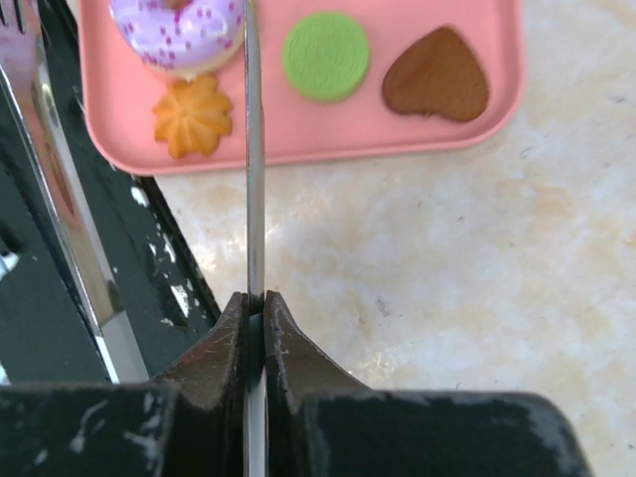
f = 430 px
- What's the depth to the purple donut @ [178, 30]?
- 7.7 inches
- Before I do anything, I need to know how wide the heart cookie @ [436, 75] is.
- 1.8 inches
- Find which of the metal fork @ [48, 169] and the heart cookie @ [436, 75] lies farther from the camera.
- the heart cookie
- Estimate the distance that separates the purple donut @ [178, 30] and the heart cookie @ [436, 75].
- 4.9 inches
